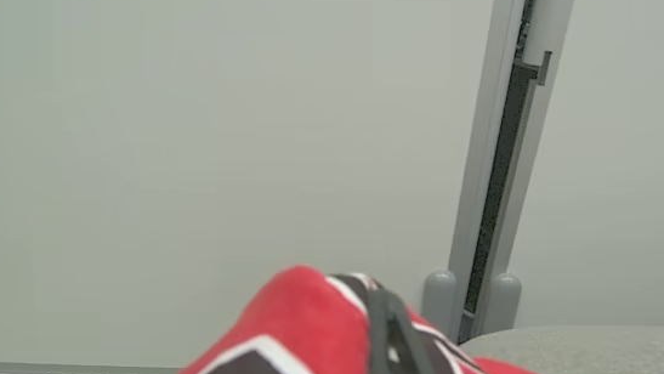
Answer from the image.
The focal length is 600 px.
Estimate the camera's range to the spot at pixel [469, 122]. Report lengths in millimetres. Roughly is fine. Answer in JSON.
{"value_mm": 641}
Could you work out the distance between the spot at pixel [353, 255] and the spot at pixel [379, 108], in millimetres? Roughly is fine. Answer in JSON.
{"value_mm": 174}
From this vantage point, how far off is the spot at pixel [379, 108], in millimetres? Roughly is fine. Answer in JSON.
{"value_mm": 635}
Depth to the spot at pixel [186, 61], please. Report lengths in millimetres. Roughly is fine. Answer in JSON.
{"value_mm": 618}
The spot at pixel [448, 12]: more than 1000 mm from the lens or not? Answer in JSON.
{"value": false}
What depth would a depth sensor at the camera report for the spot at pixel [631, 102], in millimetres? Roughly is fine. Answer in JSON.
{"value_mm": 626}
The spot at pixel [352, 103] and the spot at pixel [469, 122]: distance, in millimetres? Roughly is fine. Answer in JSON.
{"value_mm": 125}
